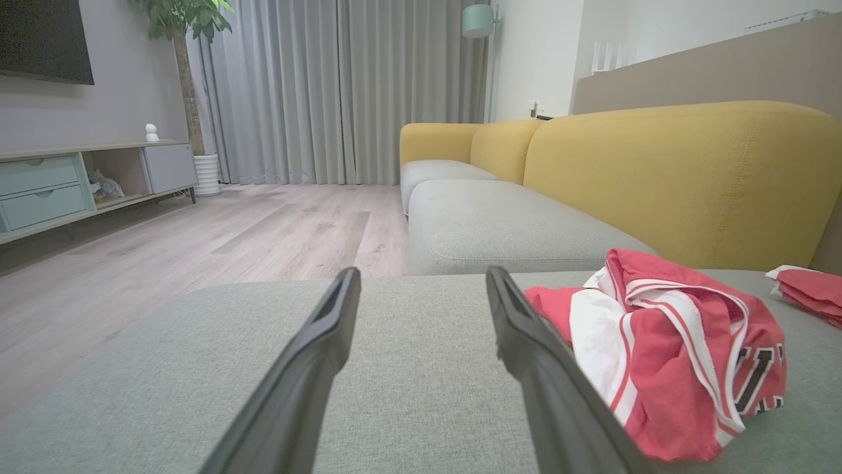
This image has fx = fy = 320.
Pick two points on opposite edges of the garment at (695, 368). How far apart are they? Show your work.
Physical span ≈ 18.6 cm
Opposite edges: (606, 258), (745, 430)
Apparent span = sqrt((745 - 606)^2 + (430 - 258)^2) = 221 px
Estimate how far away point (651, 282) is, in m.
0.29
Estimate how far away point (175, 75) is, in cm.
279.8
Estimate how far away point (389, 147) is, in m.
3.62
